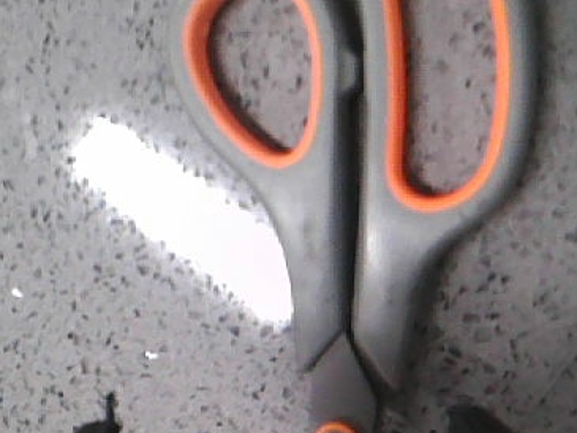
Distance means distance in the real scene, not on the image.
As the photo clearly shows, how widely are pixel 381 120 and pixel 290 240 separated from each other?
0.106 feet

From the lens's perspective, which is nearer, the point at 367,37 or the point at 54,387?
the point at 367,37

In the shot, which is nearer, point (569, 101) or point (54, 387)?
point (569, 101)

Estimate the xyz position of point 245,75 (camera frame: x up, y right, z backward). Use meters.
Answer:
(0.033, -0.010, -0.181)

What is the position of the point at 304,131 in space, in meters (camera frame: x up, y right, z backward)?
(0.019, 0.004, -0.178)

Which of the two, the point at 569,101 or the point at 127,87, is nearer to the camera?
the point at 569,101

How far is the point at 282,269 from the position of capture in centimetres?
18.0

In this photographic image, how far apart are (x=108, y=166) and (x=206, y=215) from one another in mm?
28

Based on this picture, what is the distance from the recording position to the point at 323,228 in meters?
0.166

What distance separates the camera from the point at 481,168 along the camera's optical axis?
0.168 meters

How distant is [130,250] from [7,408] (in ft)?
0.182

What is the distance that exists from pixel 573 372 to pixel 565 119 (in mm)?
53

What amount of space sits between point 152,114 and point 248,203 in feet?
0.105

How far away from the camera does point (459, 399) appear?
0.171 meters

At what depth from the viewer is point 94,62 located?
0.626 feet

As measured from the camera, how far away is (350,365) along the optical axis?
168mm

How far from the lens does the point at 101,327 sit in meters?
0.193

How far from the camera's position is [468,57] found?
16.8cm

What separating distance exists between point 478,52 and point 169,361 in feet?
0.330

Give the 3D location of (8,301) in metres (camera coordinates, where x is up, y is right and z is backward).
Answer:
(-0.022, -0.072, -0.199)

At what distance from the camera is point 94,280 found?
0.193 m
